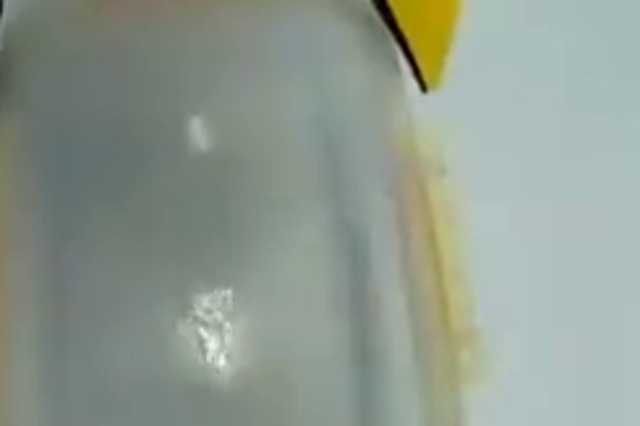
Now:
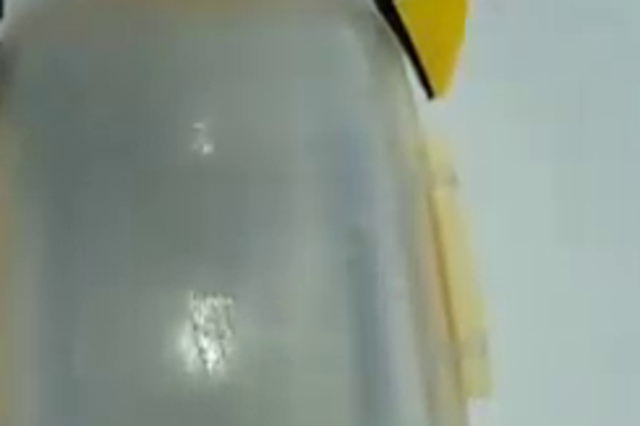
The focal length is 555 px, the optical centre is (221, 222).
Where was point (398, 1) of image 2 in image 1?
on the gripper
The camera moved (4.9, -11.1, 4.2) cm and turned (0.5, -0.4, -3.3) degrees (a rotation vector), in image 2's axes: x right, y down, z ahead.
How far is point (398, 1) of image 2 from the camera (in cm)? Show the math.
Same point in image 1: it moves with the camera, so can't triangulate
Depth by eye ≈ 11.8 cm
